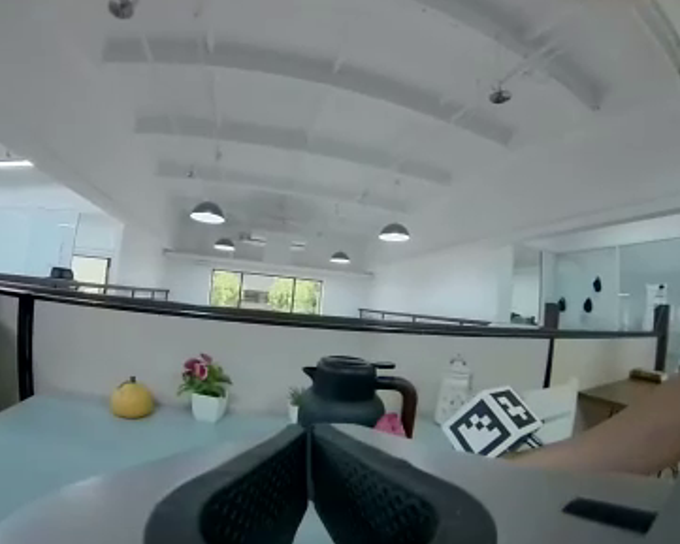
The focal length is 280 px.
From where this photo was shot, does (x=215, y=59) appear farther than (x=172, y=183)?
No

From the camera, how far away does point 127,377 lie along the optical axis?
1.833 ft

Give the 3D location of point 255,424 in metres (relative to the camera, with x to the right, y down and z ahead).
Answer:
(-0.192, 0.358, 0.592)

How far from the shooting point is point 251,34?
95.87 inches

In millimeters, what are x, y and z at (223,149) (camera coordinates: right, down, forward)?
(-1907, -2085, 4331)

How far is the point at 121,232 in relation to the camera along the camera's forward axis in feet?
13.125

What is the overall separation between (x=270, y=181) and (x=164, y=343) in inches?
200.93

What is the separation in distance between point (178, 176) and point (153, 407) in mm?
5245

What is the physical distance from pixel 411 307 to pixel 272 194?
3786 mm

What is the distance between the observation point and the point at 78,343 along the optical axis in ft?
1.723

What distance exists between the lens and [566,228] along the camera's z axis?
337.4cm

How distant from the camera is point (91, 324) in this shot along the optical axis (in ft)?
1.780

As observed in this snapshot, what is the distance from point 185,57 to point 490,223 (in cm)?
486.5

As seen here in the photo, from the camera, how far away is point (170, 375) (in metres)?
0.596

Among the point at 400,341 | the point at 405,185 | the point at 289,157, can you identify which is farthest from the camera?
the point at 405,185

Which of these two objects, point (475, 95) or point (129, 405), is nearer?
point (129, 405)

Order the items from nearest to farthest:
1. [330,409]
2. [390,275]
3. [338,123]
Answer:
[330,409] → [338,123] → [390,275]

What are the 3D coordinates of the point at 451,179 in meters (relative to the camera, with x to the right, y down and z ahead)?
(2.130, -1.756, 5.243)

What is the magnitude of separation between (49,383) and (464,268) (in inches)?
210.88

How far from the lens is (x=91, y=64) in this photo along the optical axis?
2067mm

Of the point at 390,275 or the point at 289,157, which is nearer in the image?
the point at 289,157

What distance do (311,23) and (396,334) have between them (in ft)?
10.099

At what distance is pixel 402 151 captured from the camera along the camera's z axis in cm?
456.2
